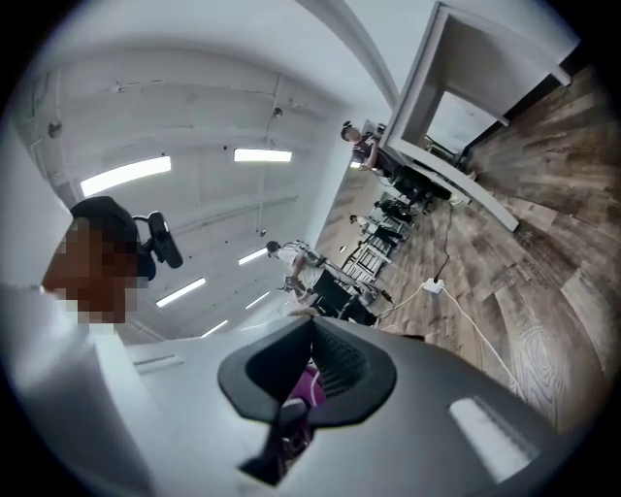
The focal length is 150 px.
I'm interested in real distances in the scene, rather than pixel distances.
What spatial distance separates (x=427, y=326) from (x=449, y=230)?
1024mm

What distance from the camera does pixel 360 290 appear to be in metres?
2.305

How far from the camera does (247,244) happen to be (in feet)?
14.534

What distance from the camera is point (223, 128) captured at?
1743mm

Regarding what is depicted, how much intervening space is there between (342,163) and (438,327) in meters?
3.581

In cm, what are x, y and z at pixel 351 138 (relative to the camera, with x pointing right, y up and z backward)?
(46.7, 134.0, -155.0)

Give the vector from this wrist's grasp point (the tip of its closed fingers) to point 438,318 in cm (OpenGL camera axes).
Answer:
(62.9, -31.0, -45.5)

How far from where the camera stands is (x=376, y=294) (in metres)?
2.194

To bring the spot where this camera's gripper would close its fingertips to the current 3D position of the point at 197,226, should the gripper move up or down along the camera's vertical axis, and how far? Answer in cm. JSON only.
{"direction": "up", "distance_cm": 44.9}

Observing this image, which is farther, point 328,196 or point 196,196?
point 328,196

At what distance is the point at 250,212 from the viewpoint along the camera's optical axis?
351.9 centimetres

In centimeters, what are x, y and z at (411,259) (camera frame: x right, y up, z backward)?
(133.6, -18.0, -178.6)

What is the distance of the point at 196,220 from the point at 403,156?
342.1 cm

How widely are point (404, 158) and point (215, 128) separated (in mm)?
2606

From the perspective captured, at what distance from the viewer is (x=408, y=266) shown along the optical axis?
69.00 inches

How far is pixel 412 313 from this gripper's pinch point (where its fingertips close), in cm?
108.4

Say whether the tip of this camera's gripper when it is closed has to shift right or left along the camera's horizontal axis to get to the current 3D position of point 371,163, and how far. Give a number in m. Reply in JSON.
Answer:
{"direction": "right", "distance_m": 0.668}

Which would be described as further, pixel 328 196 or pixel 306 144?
pixel 328 196

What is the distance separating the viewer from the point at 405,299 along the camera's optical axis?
113.2 cm

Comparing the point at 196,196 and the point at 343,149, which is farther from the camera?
the point at 343,149

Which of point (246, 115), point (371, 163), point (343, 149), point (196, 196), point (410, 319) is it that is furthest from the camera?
point (343, 149)

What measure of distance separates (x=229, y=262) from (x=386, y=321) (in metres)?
4.550

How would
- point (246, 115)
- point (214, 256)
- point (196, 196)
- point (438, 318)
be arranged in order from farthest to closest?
point (214, 256) → point (196, 196) → point (246, 115) → point (438, 318)

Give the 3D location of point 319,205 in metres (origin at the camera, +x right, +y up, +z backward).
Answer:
(0.167, 1.194, -4.164)

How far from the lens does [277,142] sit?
254.6 cm

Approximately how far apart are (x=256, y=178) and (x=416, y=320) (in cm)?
363.0

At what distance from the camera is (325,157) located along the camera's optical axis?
3.383m
